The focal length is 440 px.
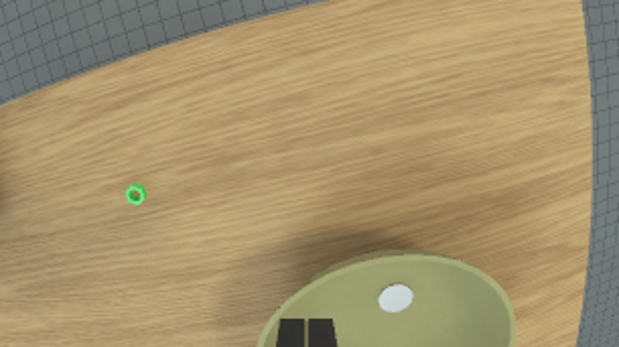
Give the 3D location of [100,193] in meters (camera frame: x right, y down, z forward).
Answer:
(-0.113, 0.012, 0.218)

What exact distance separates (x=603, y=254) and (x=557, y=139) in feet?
4.188

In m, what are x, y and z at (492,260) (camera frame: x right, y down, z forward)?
(0.106, 0.052, 0.238)

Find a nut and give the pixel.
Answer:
[132,197]

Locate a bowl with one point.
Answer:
[406,345]

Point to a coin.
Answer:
[394,297]

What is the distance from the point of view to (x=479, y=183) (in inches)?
8.65

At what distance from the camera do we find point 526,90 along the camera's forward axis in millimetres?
202

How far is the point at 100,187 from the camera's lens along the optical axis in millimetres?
217

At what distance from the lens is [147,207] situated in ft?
0.726

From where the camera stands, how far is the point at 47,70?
931 mm

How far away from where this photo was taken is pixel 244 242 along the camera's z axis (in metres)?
0.229

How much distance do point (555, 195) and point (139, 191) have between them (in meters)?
0.228

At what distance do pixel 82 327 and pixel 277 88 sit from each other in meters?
0.205

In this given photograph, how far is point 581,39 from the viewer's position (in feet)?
0.629

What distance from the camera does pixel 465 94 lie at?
0.663ft

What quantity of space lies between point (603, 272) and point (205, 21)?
139.7 centimetres
